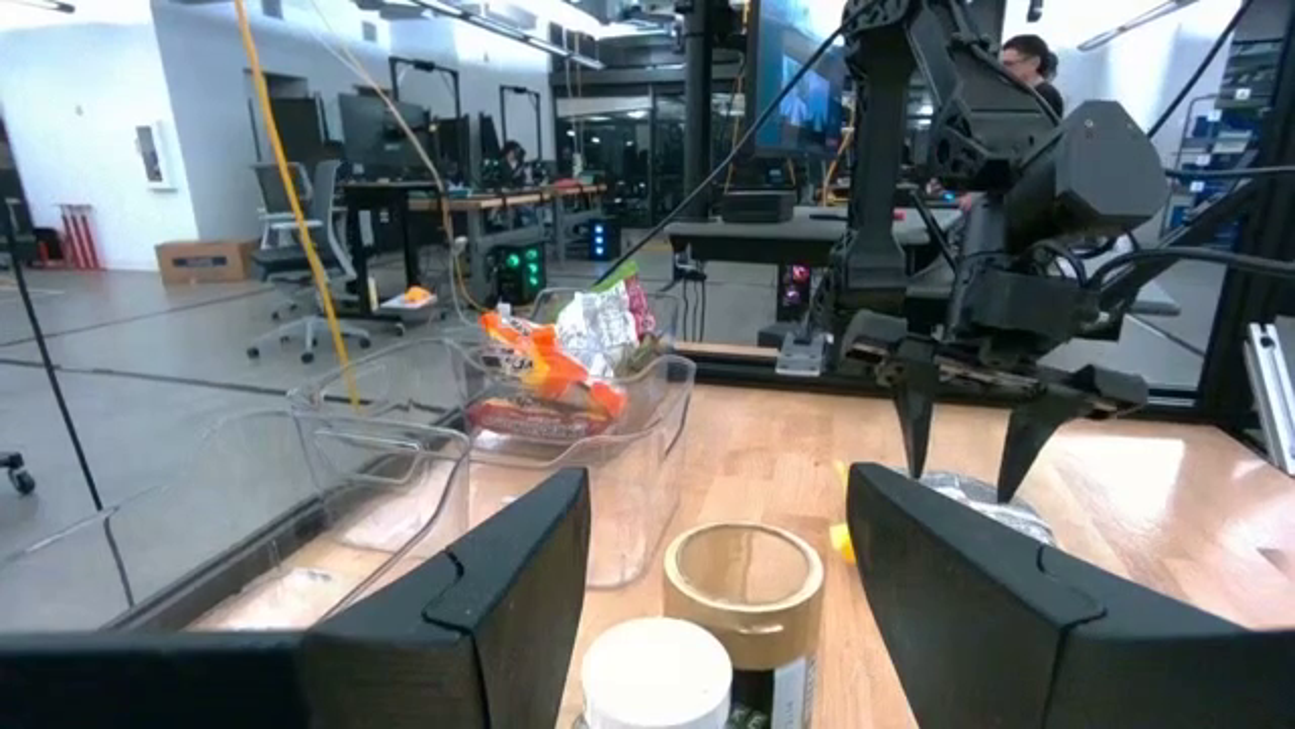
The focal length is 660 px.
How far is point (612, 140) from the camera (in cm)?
490.8
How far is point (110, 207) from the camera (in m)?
5.481
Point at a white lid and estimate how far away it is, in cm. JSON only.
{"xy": [658, 669], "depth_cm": 19.0}
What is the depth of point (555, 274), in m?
5.163
